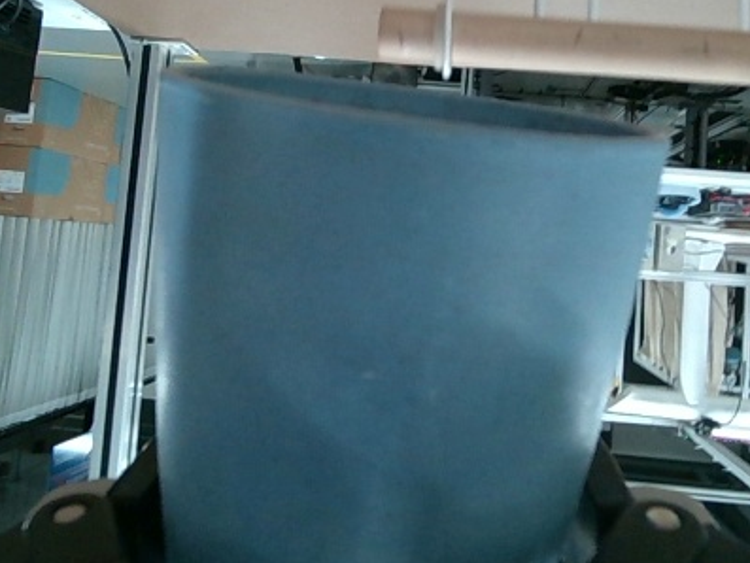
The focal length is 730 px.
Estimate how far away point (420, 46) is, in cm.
18.9
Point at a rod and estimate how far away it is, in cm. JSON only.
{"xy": [705, 55], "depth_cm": 18.5}
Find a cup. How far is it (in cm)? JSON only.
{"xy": [405, 365], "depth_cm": 9.2}
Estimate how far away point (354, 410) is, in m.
0.093
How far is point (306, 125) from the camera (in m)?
0.085
